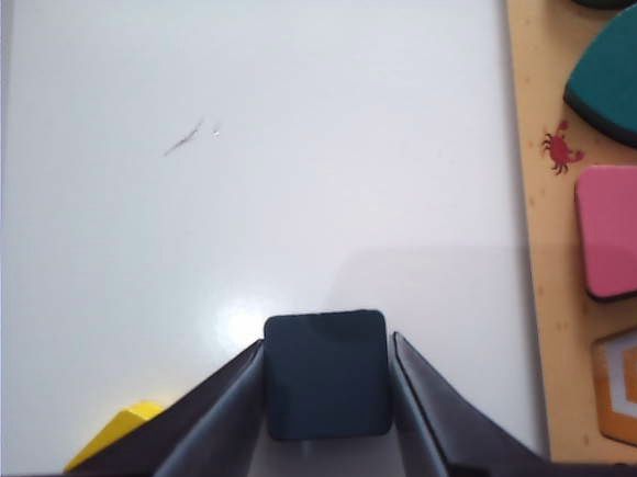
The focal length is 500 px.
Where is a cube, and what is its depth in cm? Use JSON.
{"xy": [327, 372], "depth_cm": 12.0}
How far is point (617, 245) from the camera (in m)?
0.115
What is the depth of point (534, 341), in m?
0.130
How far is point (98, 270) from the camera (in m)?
0.136
